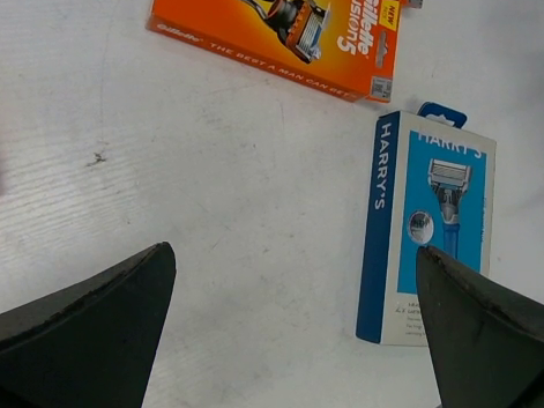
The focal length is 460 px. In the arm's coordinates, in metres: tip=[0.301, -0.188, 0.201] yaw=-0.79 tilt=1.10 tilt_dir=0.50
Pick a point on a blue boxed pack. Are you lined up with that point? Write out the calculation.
Blue boxed pack: pixel (433, 167)
Where the gripper would land if lowered vertically: (178, 258)
Gap right in the picture ~ 0.199 m
Gap up in the picture ~ 0.079 m
Picture right, in the arm's axes = (cos(yaw), sin(yaw)) = (cos(-0.79), sin(-0.79)) = (0.704, -0.710)
Picture up, in the arm's axes = (-sin(yaw), cos(yaw)) = (0.710, 0.704)
Move = gap right * picture right + gap up * picture up = 0.199 * (0.704, -0.710) + 0.079 * (0.710, 0.704) = (0.196, -0.086) m
New position = tip + move = (0.301, -0.188) + (0.196, -0.086) = (0.497, -0.274) m
Distance to move = sqrt(0.196**2 + (-0.086)**2) = 0.214 m
Lined up (within 0.02 m)? 0.214 >= 0.02, so no
